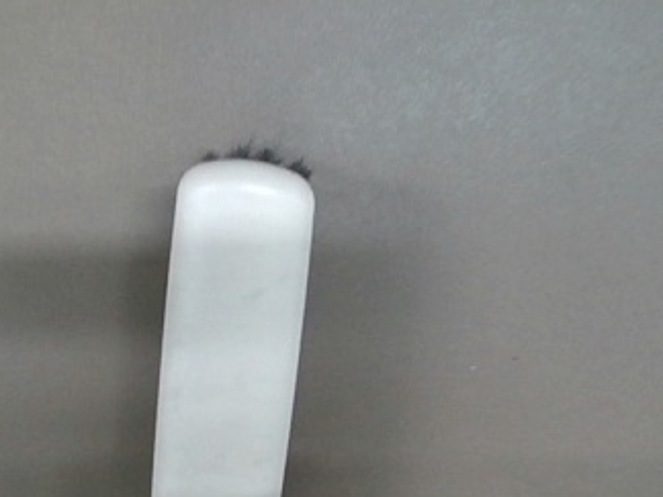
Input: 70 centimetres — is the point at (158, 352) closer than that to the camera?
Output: Yes
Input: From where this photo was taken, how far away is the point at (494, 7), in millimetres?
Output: 261 millimetres
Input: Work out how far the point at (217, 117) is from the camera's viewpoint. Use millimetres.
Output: 262 millimetres
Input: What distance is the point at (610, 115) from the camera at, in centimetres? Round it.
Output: 27 centimetres
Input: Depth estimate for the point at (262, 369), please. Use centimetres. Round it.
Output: 22 centimetres
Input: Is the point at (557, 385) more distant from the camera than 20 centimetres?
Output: Yes
